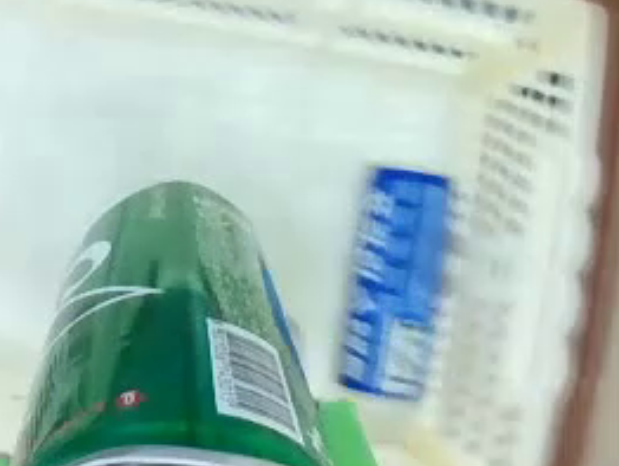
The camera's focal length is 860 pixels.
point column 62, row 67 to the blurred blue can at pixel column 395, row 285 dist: 24.0 cm
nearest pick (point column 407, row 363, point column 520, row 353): Point column 520, row 353
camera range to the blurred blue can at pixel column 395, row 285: 48.8 cm
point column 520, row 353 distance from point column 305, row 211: 18.1 cm
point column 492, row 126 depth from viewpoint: 49.5 cm
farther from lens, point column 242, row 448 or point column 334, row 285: Point column 334, row 285
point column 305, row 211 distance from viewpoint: 52.9 cm
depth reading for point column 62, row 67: 50.5 cm
